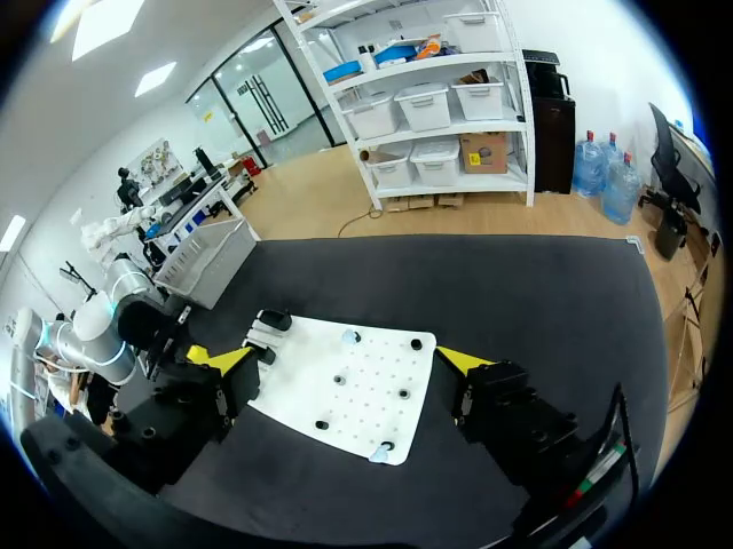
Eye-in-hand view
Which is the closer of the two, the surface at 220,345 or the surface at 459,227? The surface at 220,345.
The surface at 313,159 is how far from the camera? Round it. About 3.4 meters.
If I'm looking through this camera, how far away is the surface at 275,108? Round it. About 3.3 meters.
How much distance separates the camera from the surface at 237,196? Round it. About 3.4 meters.
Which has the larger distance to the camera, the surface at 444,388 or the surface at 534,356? The surface at 534,356.
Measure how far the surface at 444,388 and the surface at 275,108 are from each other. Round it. About 4.4 meters.
